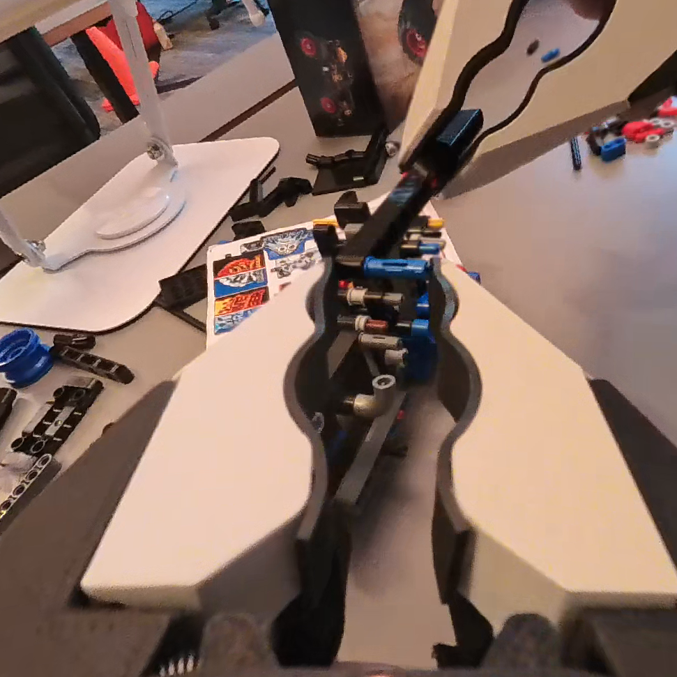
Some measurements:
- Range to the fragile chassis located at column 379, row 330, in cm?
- 20.8 centimeters
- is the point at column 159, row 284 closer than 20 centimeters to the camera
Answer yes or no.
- No
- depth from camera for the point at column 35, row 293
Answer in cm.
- 41.8 centimeters
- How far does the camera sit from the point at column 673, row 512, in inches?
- 2.7 inches
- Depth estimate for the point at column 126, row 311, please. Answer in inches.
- 14.4 inches
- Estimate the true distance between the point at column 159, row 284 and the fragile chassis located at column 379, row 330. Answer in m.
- 0.207 meters
